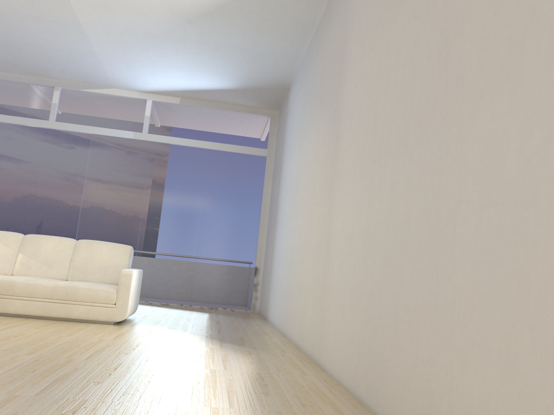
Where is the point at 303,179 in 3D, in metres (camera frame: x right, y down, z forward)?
(0.29, -0.31, 5.31)

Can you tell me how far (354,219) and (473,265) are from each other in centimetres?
151

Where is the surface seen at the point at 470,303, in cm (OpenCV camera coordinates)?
(68, 34, 168)

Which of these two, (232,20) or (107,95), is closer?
(232,20)

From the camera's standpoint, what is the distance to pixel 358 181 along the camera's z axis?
320 centimetres

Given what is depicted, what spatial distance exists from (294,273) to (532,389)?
3891 mm

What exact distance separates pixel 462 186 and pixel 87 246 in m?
4.71

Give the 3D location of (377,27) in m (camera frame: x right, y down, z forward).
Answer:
(0.67, -1.19, 3.16)

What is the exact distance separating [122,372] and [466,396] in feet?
6.49

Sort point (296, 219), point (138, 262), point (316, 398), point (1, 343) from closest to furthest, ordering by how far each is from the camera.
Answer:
point (316, 398) < point (1, 343) < point (296, 219) < point (138, 262)

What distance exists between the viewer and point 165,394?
2420mm

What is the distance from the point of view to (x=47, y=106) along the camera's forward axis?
935cm

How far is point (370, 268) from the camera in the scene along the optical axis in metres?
2.76

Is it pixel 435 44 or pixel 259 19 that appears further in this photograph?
pixel 259 19

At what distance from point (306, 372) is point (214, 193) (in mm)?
5328

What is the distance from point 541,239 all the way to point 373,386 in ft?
4.77

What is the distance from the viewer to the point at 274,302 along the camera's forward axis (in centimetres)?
642

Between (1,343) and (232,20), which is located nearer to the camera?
(1,343)

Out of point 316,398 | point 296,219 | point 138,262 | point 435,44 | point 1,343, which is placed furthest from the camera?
point 138,262

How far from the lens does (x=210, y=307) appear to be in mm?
8033

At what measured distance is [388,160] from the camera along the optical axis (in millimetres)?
2668

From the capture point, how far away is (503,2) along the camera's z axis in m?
1.69

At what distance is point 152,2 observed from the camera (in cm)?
545
